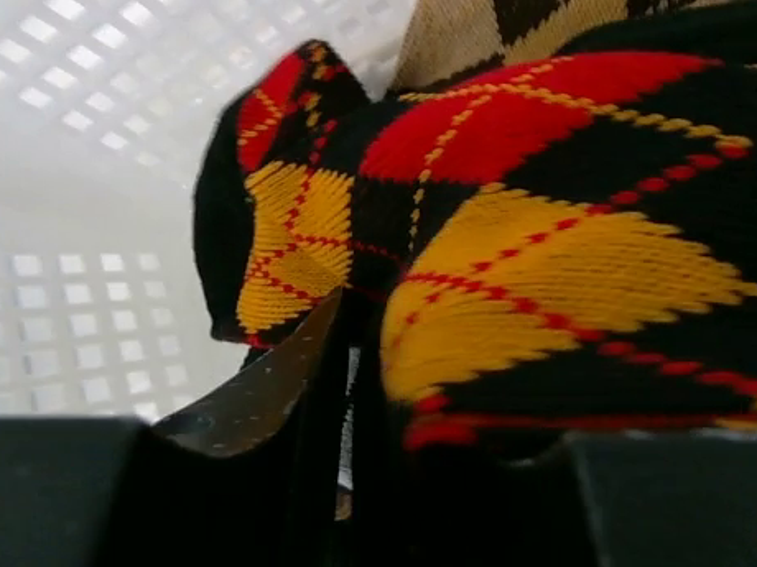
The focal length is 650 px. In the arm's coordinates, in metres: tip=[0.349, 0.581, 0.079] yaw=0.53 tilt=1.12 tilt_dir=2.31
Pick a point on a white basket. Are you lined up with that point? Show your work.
White basket: pixel (55, 84)
Going straight down, the gripper lands at: (383, 296)
Gap right in the picture ≈ -0.090 m
Gap up in the picture ≈ 0.058 m
Picture right, in the arm's axes = (cos(yaw), sin(yaw)) = (cos(0.53), sin(0.53)) = (0.863, 0.506)
Picture up, in the arm's axes = (-sin(yaw), cos(yaw)) = (-0.506, 0.863)
Move = gap right × picture right + gap up × picture up = -0.090 × (0.863, 0.506) + 0.058 × (-0.506, 0.863) = (-0.107, 0.005) m
Goal = tip + move = (0.349, 0.581) + (-0.107, 0.005) = (0.242, 0.586) m
Length of the move = √((-0.107)² + 0.005²) = 0.107 m
Lined up (within 0.02 m)? 0.107 ≥ 0.02, so no
